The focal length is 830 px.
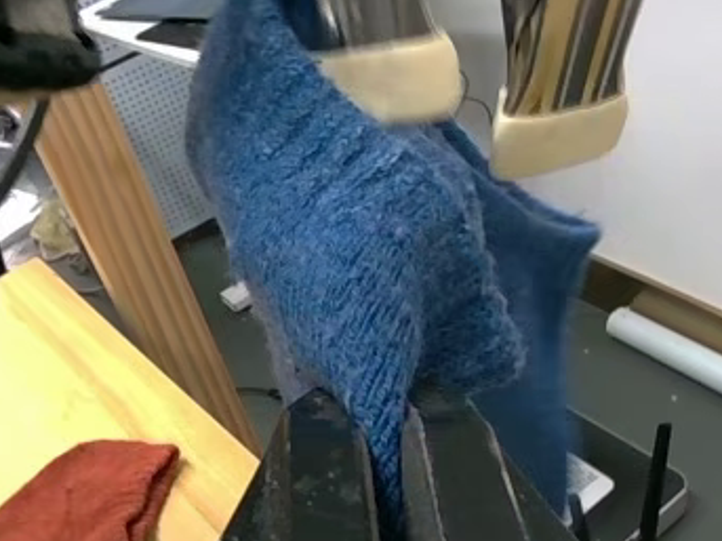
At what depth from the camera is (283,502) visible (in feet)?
0.23

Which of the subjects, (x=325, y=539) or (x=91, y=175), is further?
(x=91, y=175)

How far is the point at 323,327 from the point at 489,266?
0.02 meters

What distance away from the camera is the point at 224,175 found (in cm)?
10.6

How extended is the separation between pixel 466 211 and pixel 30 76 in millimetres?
67

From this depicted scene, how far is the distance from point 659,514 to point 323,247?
975 millimetres

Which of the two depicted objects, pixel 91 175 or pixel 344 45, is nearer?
pixel 344 45

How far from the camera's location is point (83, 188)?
0.45m

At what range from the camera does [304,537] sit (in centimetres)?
6.5

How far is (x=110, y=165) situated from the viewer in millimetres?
453

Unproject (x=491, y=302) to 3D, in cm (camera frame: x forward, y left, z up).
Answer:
(10.0, -1.6, -0.4)

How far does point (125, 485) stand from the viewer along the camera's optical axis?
0.34 metres

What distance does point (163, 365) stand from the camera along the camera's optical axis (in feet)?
1.63

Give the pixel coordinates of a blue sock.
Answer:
[382,236]

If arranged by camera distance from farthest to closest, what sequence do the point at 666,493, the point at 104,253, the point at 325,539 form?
the point at 666,493 → the point at 104,253 → the point at 325,539

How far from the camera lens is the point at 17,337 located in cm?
51.0

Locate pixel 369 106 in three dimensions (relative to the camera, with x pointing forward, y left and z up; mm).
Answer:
(107, -1, 21)
